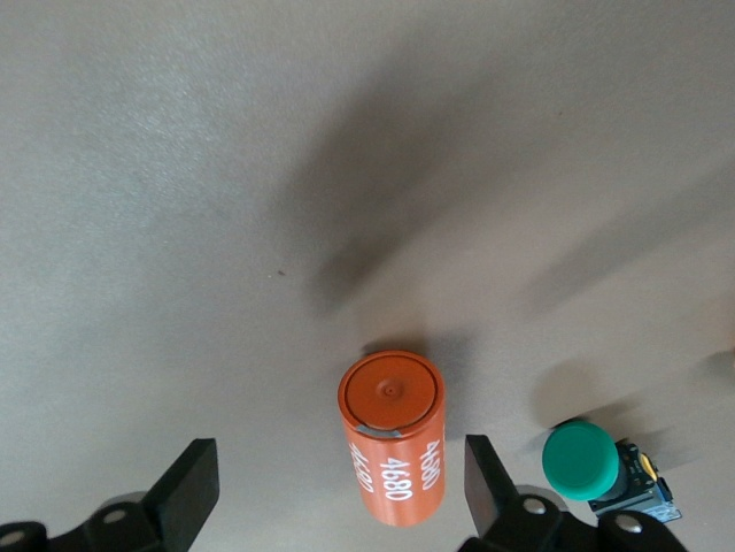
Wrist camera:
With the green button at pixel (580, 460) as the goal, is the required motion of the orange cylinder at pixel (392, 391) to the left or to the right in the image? right
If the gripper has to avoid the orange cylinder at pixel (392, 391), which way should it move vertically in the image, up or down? down
